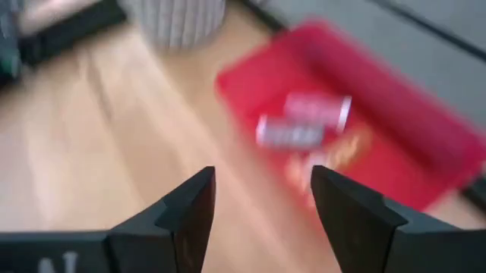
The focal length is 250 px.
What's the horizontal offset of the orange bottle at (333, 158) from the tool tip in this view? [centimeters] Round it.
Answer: 7 cm to the right.
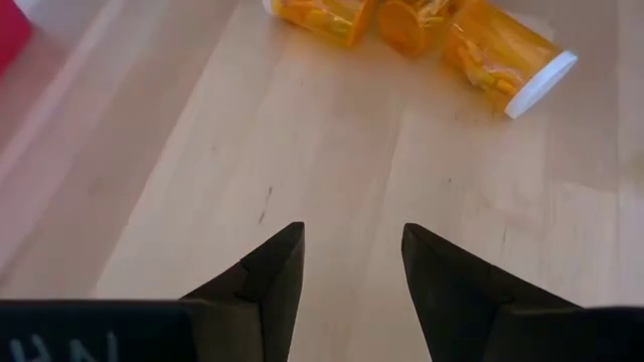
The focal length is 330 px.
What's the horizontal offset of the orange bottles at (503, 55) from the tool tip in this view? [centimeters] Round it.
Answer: 10 cm to the right.
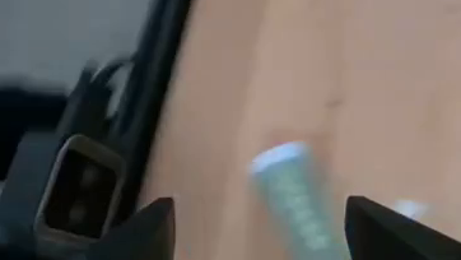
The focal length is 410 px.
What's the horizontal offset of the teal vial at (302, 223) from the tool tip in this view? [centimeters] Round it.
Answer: 2 cm to the right.
